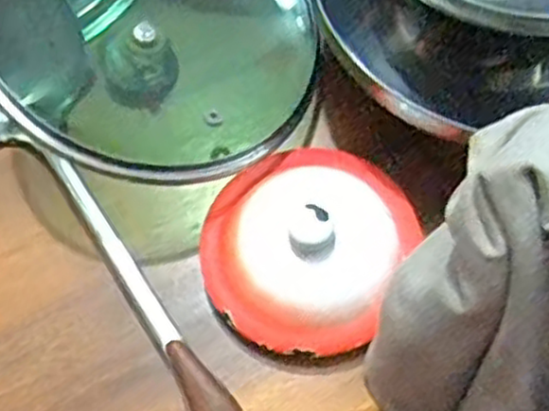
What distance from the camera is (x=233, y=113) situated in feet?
1.349

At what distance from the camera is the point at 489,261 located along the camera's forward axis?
0.791 feet

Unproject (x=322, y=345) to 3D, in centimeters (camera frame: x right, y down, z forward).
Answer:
(2.2, 6.4, 34.4)

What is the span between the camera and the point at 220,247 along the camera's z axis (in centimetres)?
36.0

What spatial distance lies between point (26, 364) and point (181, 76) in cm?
17.4

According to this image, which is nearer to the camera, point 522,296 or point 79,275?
point 522,296

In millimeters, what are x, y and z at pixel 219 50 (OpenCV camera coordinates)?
(-30, -82, 423)

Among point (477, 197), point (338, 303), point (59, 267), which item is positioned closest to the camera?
point (477, 197)

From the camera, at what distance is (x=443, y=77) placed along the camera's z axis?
1.235 feet

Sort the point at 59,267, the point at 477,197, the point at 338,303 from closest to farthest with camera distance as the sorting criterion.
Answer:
the point at 477,197 → the point at 338,303 → the point at 59,267

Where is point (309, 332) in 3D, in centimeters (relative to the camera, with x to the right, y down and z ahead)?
(1.6, 5.8, 34.4)

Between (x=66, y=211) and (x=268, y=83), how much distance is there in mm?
124

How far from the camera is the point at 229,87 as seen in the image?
41.6 cm

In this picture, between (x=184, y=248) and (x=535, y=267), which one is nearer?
(x=535, y=267)

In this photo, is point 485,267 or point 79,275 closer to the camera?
point 485,267

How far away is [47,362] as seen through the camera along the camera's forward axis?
0.362 m

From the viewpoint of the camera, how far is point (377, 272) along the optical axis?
14.00 inches

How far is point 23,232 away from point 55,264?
2.5 centimetres

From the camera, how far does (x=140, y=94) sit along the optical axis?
0.411 meters

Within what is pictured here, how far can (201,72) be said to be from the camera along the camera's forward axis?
1.384ft

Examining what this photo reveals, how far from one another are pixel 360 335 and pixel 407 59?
0.451ft

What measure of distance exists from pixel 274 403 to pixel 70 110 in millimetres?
191

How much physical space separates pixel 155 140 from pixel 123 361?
0.123 metres
